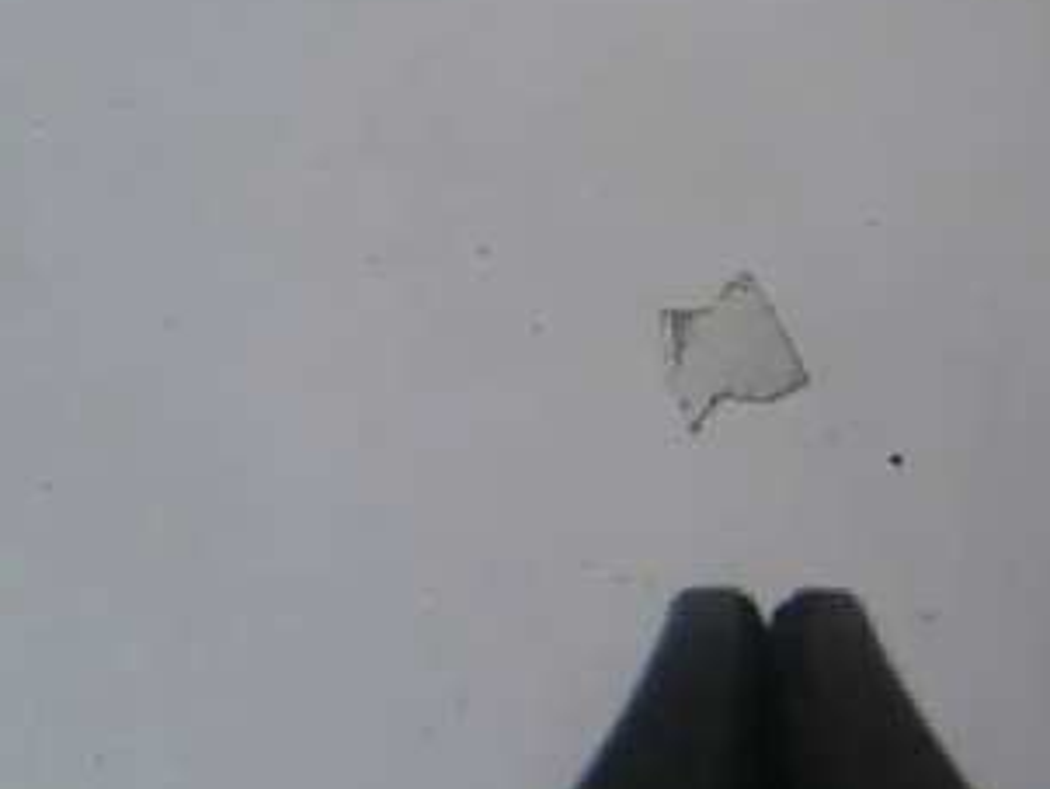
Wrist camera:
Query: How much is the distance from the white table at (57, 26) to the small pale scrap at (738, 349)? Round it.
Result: 14 cm
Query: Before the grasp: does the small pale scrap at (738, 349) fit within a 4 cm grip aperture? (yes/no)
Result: yes
